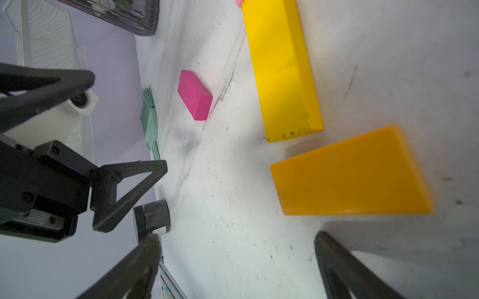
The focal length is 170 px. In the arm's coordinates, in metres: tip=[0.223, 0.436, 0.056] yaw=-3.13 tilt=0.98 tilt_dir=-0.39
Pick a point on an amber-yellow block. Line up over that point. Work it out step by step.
Amber-yellow block: pixel (285, 84)
Spot straight below the gripper: (282, 219)
Gap right in the picture ≈ 0.009 m
Gap up in the picture ≈ 0.082 m
Picture right, in the arm's axes = (cos(yaw), sin(yaw)) = (cos(-3.13), sin(-3.13)) = (-1.000, -0.012)
Picture up, in the arm's axes = (-sin(yaw), cos(yaw)) = (0.012, -1.000)
Move = gap right × picture right + gap up × picture up = 0.009 × (-1.000, -0.012) + 0.082 × (0.012, -1.000) = (-0.008, -0.082) m
Target = tip + move = (0.223, 0.436) + (-0.008, -0.082) = (0.215, 0.354) m
Length of the move = √((-0.008)² + (-0.082)²) = 0.082 m
Lined up to begin with (within 0.02 m)? 0.082 ≥ 0.02, so no
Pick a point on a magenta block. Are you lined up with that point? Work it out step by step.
Magenta block: pixel (197, 98)
Spot straight below the gripper: (282, 219)
Gap right in the picture ≈ -0.099 m
Gap up in the picture ≈ 0.086 m
Picture right, in the arm's axes = (cos(yaw), sin(yaw)) = (cos(-3.13), sin(-3.13)) = (-1.000, -0.012)
Picture up, in the arm's axes = (-sin(yaw), cos(yaw)) = (0.012, -1.000)
Move = gap right × picture right + gap up × picture up = -0.099 × (-1.000, -0.012) + 0.086 × (0.012, -1.000) = (0.100, -0.085) m
Target = tip + move = (0.223, 0.436) + (0.100, -0.085) = (0.323, 0.351) m
Length of the move = √(0.100² + (-0.085)²) = 0.131 m
Lined up (within 0.02 m)? 0.131 ≥ 0.02, so no
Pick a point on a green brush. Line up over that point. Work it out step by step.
Green brush: pixel (148, 119)
Spot straight below the gripper: (282, 219)
Gap right in the picture ≈ -0.377 m
Gap up in the picture ≈ 0.067 m
Picture right, in the arm's axes = (cos(yaw), sin(yaw)) = (cos(-3.13), sin(-3.13)) = (-1.000, -0.012)
Picture up, in the arm's axes = (-sin(yaw), cos(yaw)) = (0.012, -1.000)
Move = gap right × picture right + gap up × picture up = -0.377 × (-1.000, -0.012) + 0.067 × (0.012, -1.000) = (0.378, -0.062) m
Target = tip + move = (0.223, 0.436) + (0.378, -0.062) = (0.601, 0.374) m
Length of the move = √(0.378² + (-0.062)²) = 0.383 m
Lined up to begin with (within 0.02 m)? 0.383 ≥ 0.02, so no
